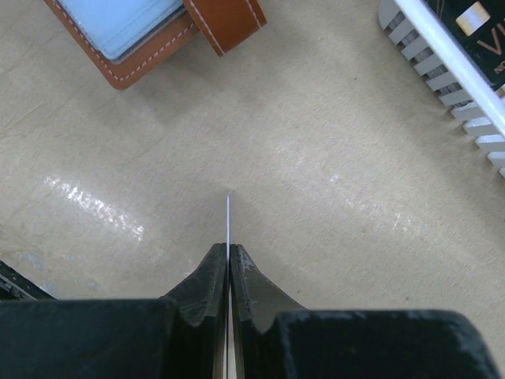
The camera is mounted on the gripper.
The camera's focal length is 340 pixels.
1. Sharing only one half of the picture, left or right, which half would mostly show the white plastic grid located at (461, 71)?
right
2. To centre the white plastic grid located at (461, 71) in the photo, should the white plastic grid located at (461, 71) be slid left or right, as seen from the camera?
left
